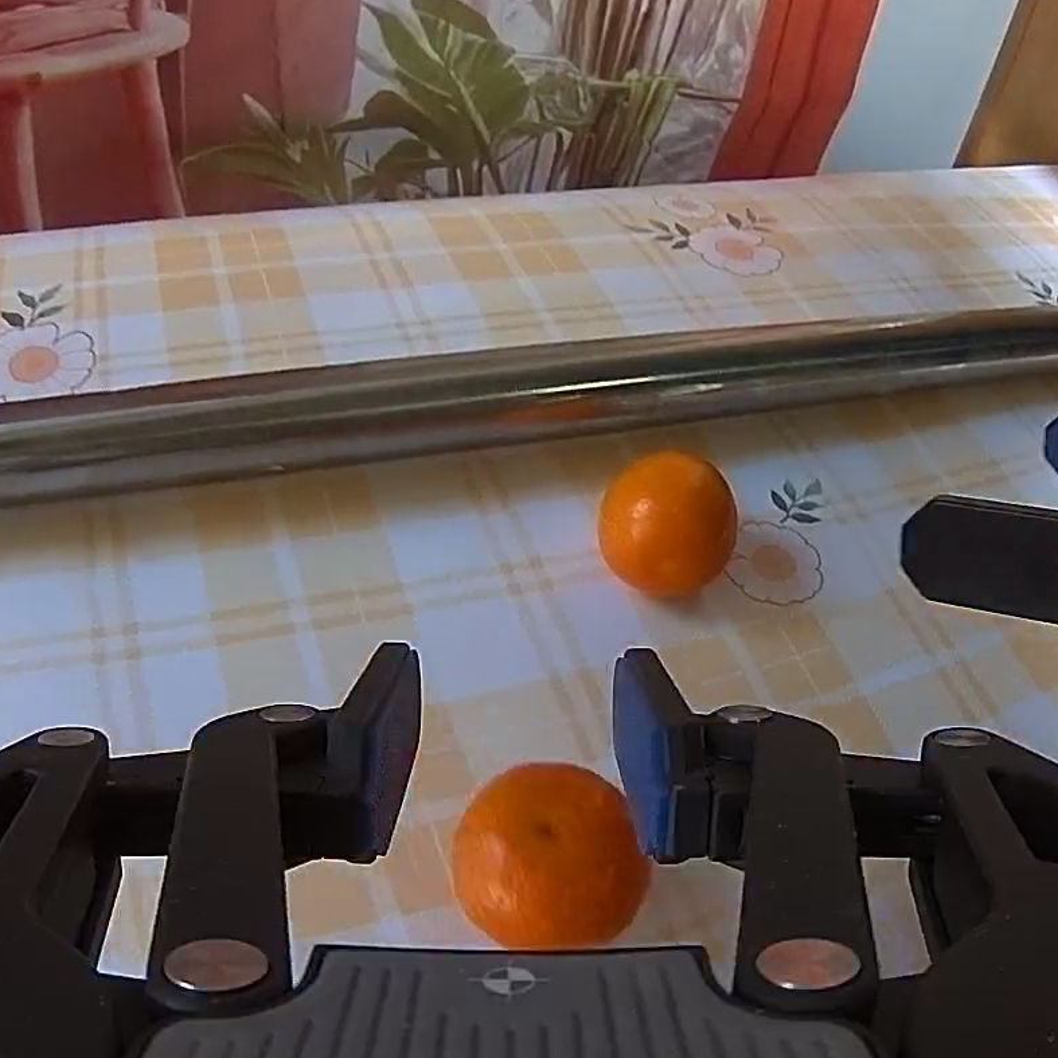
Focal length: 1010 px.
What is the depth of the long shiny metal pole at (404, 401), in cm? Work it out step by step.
True size ≈ 2.6 cm
Edge pixels: (399, 359), (411, 455)
Size in pixels = √((411 − 399)² + (455 − 359)²) = 97 px
Depth = focal length × true size / size in pixels = 1010 × 2.6 / 97 = 27.1 cm
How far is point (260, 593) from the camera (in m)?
0.243
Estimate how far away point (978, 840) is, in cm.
7.4
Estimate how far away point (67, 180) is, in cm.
62.2
